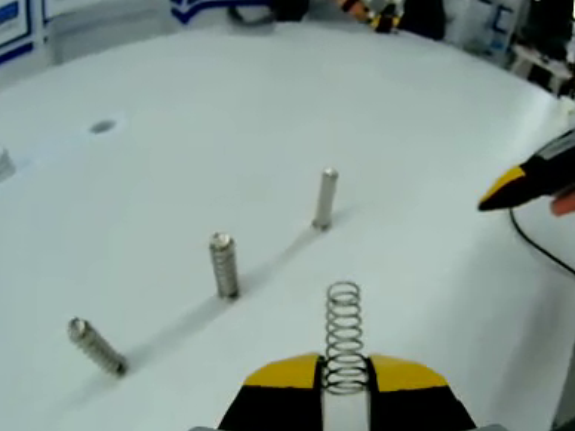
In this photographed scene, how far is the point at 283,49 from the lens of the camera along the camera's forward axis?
29.60 inches

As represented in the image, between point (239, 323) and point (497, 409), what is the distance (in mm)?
194

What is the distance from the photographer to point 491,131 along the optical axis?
499 millimetres

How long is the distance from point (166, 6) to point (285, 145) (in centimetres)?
85.6

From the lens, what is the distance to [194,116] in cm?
42.1

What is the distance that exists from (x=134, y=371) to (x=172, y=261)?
9.4 centimetres

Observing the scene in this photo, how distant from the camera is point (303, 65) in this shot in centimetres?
64.3

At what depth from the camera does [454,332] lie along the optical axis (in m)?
0.202

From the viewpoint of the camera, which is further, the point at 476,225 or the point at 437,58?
the point at 437,58

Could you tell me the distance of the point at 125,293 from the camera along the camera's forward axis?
0.701 ft

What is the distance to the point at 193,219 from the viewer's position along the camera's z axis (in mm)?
275

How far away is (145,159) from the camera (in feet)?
1.110

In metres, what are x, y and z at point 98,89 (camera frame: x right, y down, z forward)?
(-0.383, -0.239, 0.505)

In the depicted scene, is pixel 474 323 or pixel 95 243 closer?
pixel 474 323

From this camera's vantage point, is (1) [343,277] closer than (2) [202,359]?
No

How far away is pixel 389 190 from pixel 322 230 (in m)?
0.102

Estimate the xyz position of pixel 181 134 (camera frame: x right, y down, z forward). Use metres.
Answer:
(-0.140, -0.104, 0.385)
